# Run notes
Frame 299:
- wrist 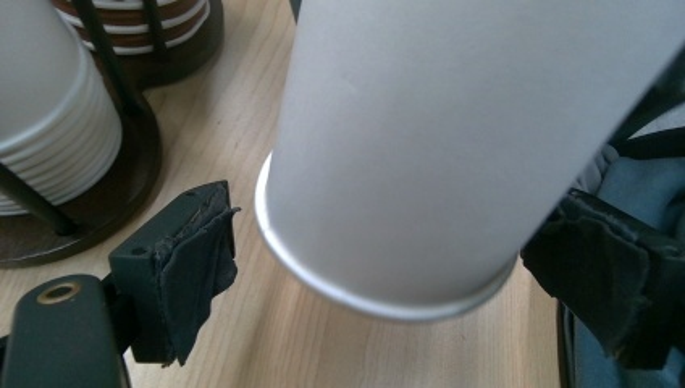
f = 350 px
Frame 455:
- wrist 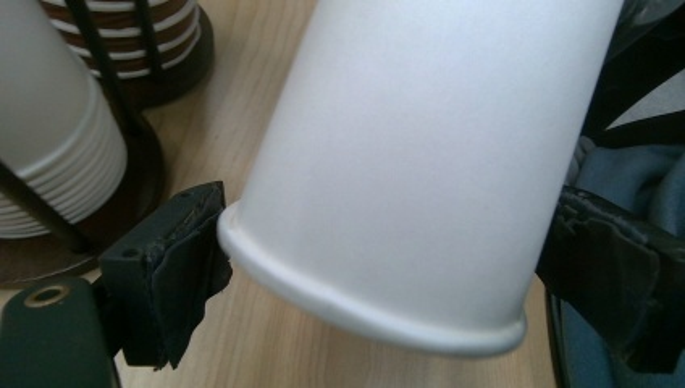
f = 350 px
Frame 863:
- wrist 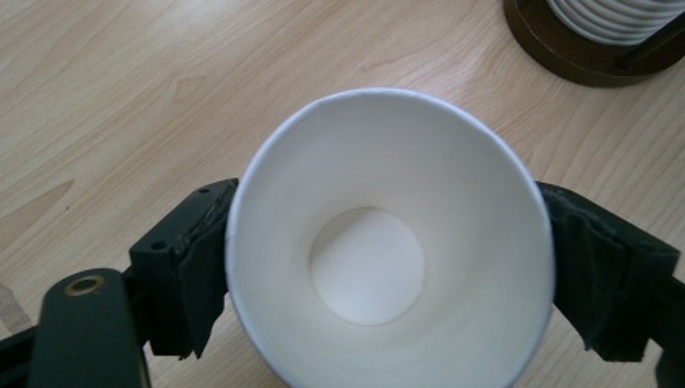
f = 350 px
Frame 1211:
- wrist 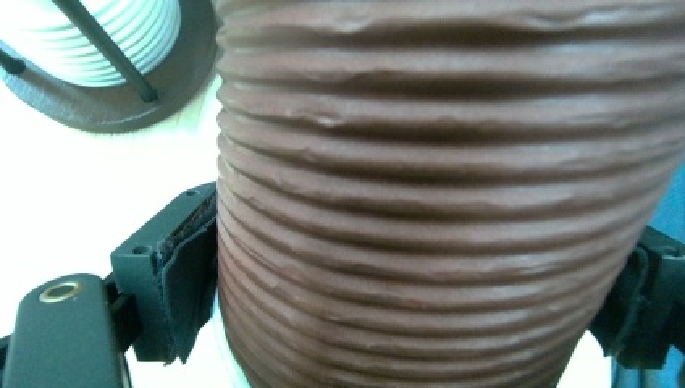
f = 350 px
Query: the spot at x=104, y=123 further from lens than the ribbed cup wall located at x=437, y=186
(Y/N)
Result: Y
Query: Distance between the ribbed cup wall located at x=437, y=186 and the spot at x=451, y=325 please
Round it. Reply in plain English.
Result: The real-world distance between the ribbed cup wall located at x=437, y=186 and the spot at x=451, y=325 is approximately 2 centimetres.
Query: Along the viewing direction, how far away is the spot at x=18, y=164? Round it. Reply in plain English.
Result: In this image, the depth of the spot at x=18, y=164 is roughly 17 centimetres.
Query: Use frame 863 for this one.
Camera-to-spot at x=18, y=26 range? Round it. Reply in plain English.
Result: The picture puts the spot at x=18, y=26 at a depth of 20 centimetres.
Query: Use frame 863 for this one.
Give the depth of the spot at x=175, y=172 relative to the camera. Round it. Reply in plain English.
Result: The camera's distance to the spot at x=175, y=172 comes out to 18 centimetres.
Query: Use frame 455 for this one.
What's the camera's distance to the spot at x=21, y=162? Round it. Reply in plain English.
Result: Relative to the camera, the spot at x=21, y=162 sits at a depth of 12 centimetres.
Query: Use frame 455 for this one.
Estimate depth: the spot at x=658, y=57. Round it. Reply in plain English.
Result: The distance from the camera to the spot at x=658, y=57 is 34 centimetres.
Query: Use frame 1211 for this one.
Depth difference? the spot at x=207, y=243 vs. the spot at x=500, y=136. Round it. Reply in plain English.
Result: The range offset of the spot at x=207, y=243 beyond the spot at x=500, y=136 is 4 centimetres.
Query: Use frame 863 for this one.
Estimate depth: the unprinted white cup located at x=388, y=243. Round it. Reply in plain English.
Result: The range from the camera to the unprinted white cup located at x=388, y=243 is 17 centimetres.
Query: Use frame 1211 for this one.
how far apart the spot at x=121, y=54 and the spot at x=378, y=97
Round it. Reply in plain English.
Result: The vector from the spot at x=121, y=54 to the spot at x=378, y=97 has a length of 14 centimetres.
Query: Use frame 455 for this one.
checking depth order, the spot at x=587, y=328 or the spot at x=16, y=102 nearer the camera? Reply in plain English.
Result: Of the two, the spot at x=587, y=328 and the spot at x=16, y=102, the one nearest the camera is the spot at x=16, y=102.
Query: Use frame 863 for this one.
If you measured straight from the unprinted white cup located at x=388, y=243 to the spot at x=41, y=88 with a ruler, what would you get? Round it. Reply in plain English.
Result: The distance from the unprinted white cup located at x=388, y=243 to the spot at x=41, y=88 is 20 centimetres.
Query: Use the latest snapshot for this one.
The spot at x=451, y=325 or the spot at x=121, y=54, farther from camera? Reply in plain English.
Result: Between the spot at x=451, y=325 and the spot at x=121, y=54, the more distant from the lens is the spot at x=121, y=54.
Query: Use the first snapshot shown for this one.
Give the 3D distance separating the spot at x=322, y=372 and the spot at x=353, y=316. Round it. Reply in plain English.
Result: Straight-line distance, the spot at x=322, y=372 to the spot at x=353, y=316: 3 centimetres.
